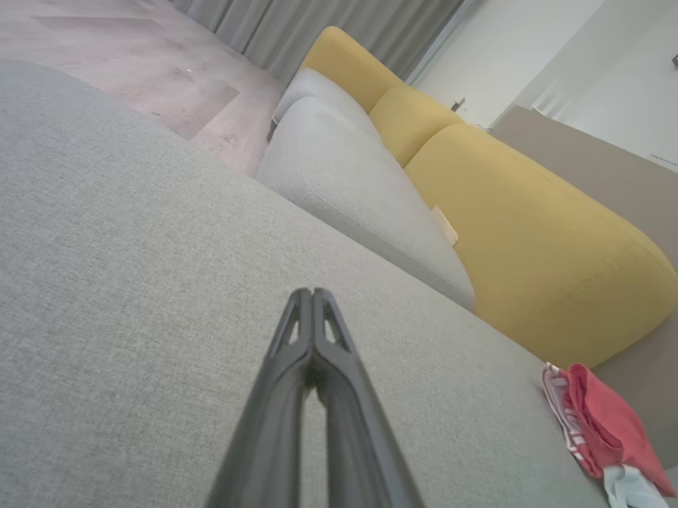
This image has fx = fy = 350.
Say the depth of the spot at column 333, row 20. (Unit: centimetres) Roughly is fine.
326
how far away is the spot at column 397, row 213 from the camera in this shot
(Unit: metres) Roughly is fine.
0.83
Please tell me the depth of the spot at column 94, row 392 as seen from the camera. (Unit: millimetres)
149
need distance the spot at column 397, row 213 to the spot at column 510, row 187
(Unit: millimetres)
459
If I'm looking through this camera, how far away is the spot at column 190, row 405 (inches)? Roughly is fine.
7
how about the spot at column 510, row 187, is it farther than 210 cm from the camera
no
